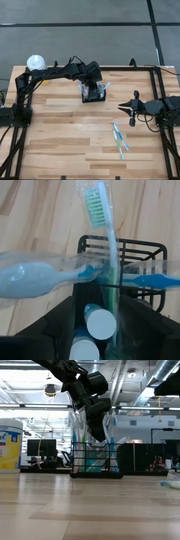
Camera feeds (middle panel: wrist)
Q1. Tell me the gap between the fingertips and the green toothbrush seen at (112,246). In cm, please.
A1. Roughly 4.6 cm.

